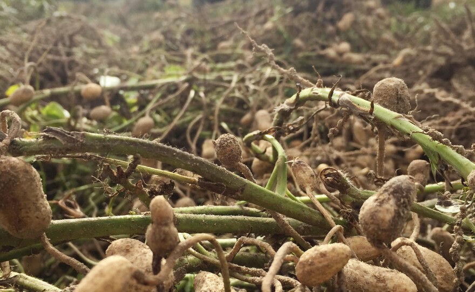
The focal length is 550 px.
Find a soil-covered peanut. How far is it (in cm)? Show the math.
Position in the image: (388, 210)
Endpoints: (368, 241), (409, 175)
Size in pixels = sqrt((409 - 368)^2 + (241 - 175)^2) = 78 px
Physical size ≈ 2.9 cm
Distance = focal length * physical size / size in pixels = 550 * 2.9 / 78 = 20.4 cm
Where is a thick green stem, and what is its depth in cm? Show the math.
Position in the image: (170, 158)
Endpoints: (16, 139), (343, 222)
Size in pixels = sqrt((343 - 16)^2 + (222 - 139)^2) = 337 px
Physical size ≈ 14.5 cm
Distance = focal length * physical size / size in pixels = 550 * 14.5 / 337 = 23.7 cm
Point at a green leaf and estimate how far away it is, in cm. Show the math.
Position in the image: (54, 111)
Endpoints: (41, 109), (69, 114)
Size in pixels = sqrt((69 - 41)^2 + (114 - 109)^2) = 28 px
Physical size ≈ 2.5 cm
Distance = focal length * physical size / size in pixels = 550 * 2.5 / 28 = 49.1 cm
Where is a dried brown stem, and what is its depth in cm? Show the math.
Position in the image: (63, 256)
Endpoints: (40, 239), (87, 273)
Size in pixels = sqrt((87 - 40)^2 + (273 - 239)^2) = 58 px
Physical size ≈ 2.5 cm
Distance = focal length * physical size / size in pixels = 550 * 2.5 / 58 = 23.7 cm
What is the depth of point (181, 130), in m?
0.49
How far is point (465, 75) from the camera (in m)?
0.54
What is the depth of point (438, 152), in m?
0.26
